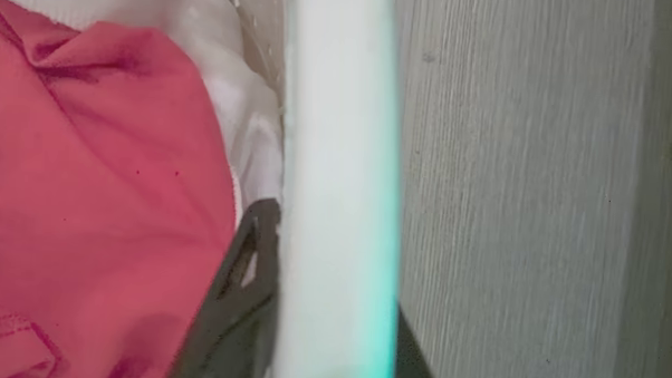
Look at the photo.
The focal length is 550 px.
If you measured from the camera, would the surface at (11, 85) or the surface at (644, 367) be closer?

the surface at (11, 85)

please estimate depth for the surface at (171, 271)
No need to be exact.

163 mm

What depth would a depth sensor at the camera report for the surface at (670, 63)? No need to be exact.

293 mm

